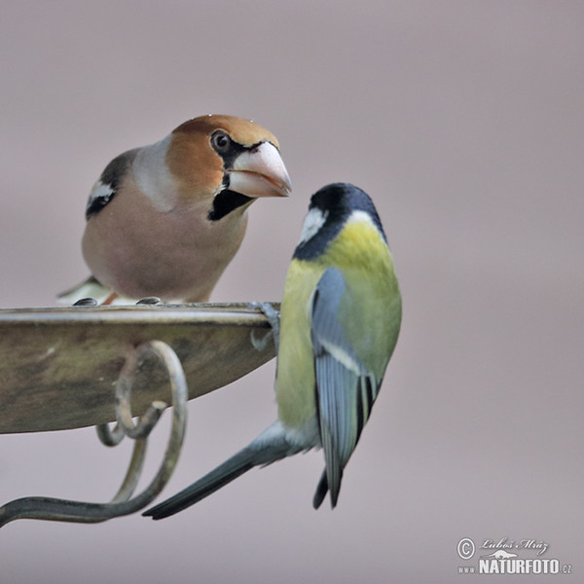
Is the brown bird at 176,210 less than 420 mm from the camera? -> no
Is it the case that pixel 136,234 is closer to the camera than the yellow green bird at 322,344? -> no
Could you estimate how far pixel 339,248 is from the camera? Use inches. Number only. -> 18.8
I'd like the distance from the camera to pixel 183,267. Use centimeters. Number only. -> 58.4
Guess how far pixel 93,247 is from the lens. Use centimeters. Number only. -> 60.6
